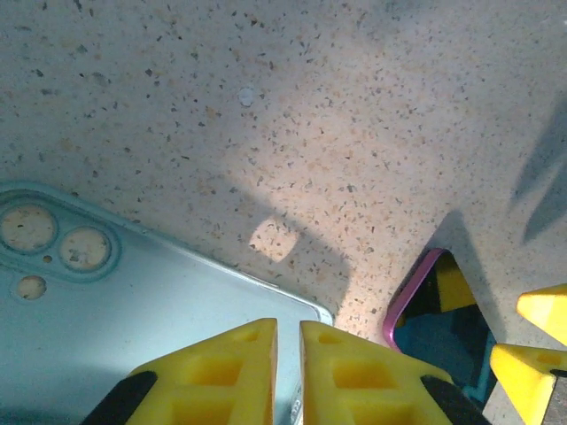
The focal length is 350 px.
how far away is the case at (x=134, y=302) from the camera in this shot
Roughly 0.128 meters.

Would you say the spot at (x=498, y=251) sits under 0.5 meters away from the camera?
Yes.

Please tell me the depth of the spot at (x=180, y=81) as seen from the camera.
Roughly 0.133 meters.

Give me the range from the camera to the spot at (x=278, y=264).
Roughly 0.163 meters.

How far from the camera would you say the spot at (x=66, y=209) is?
Roughly 0.114 meters.

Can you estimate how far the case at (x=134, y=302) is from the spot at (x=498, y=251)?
Roughly 0.272 meters.

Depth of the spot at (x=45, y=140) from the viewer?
Roughly 0.111 meters.

